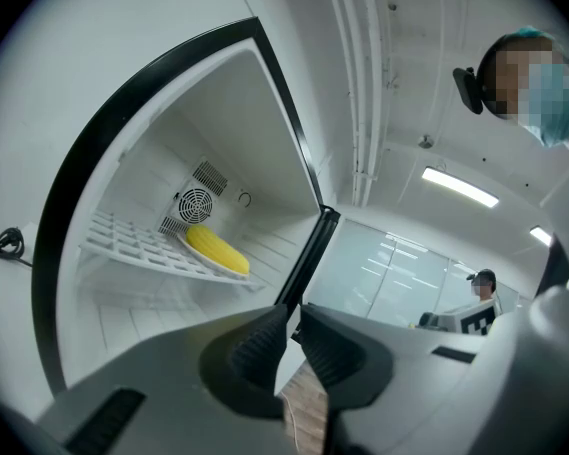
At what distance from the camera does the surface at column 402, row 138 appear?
The depth is 179.2 cm.

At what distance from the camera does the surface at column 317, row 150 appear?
The depth is 155.8 cm.

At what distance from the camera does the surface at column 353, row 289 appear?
The depth is 233.0 cm.

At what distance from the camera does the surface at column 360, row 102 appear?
The depth is 110.8 cm.

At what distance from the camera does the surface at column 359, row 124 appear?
The depth is 133.5 cm.

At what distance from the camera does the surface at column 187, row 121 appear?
The depth is 23.2 cm.

